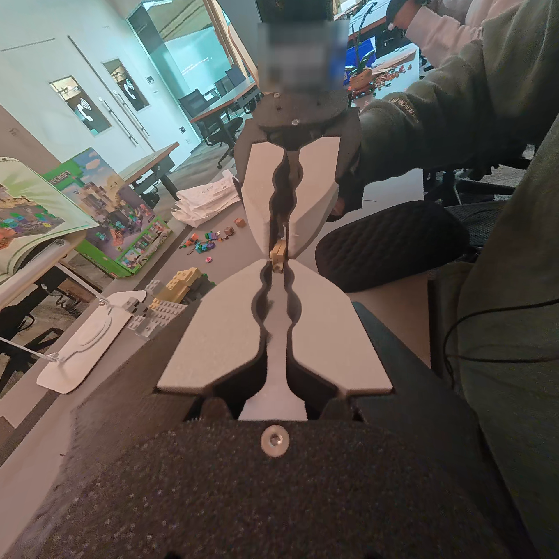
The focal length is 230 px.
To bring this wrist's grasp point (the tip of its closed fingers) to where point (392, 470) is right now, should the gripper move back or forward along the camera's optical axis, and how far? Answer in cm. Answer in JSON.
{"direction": "back", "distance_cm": 9.8}

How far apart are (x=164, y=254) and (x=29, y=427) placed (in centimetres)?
41.2

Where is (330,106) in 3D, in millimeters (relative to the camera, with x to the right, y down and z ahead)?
(37, -125, 170)

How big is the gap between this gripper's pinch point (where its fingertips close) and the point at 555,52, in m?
0.299

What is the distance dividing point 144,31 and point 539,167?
23.662 ft

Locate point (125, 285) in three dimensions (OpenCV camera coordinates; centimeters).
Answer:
(-40.2, 1.6, 61.1)

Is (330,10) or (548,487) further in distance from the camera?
(330,10)

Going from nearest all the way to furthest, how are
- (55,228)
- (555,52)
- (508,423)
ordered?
(508,423) < (555,52) < (55,228)

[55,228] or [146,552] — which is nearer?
[146,552]

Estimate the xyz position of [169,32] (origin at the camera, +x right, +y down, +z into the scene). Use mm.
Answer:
(-2210, -4987, 4729)

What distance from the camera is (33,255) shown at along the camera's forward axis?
1.344 feet

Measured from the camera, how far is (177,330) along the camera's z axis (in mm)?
80

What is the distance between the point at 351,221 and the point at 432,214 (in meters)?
0.123

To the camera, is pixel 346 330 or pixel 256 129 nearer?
pixel 346 330

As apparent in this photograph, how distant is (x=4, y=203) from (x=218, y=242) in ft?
1.152

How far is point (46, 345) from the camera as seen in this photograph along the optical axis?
190.8 centimetres

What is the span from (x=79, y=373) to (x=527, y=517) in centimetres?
57.8

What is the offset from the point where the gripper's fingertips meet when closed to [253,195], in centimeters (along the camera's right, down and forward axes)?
(-1.6, -4.6, 1.1)

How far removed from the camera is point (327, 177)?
149mm

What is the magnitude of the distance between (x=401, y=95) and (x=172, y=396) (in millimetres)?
347

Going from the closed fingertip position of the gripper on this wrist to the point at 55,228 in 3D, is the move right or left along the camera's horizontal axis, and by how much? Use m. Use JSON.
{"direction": "left", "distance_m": 0.387}

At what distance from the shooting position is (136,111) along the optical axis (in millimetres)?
4759

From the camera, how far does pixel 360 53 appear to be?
3.718ft

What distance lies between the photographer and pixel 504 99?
243 mm

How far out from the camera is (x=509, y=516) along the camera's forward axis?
12.4 centimetres

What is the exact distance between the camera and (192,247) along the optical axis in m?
0.595

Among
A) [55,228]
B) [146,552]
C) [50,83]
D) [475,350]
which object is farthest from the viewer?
[50,83]
